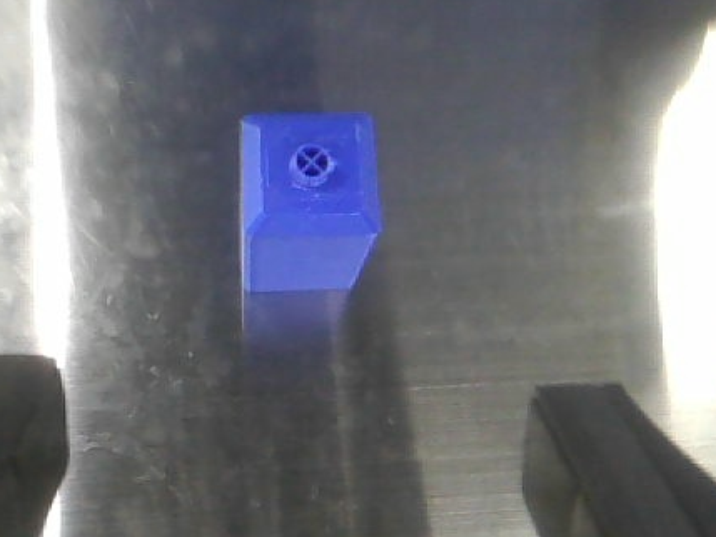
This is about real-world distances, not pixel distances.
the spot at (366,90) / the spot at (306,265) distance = 4.1 in
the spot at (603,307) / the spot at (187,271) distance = 6.8 in
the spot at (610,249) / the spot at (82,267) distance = 8.7 in
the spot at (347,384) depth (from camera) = 12.7 in
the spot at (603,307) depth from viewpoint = 13.9 in
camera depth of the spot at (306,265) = 12.1 in
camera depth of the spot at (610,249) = 14.2 in
